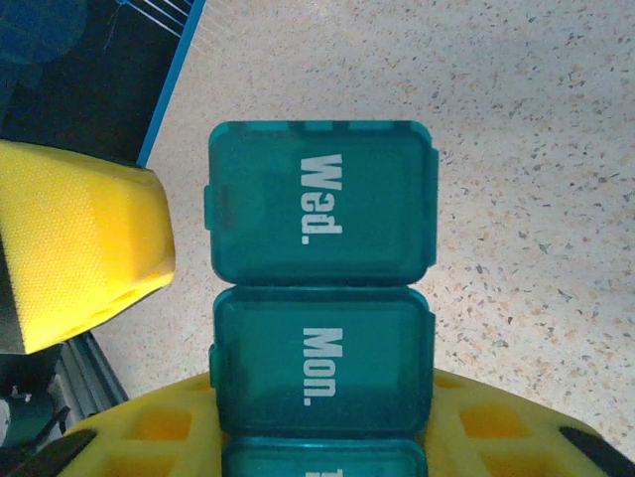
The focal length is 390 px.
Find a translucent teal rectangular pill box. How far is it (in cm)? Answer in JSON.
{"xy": [316, 203], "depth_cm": 6.8}
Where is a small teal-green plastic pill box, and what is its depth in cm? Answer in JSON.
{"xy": [252, 456], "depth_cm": 7.0}
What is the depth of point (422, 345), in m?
0.069
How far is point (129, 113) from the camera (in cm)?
61.4
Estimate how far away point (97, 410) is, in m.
0.483
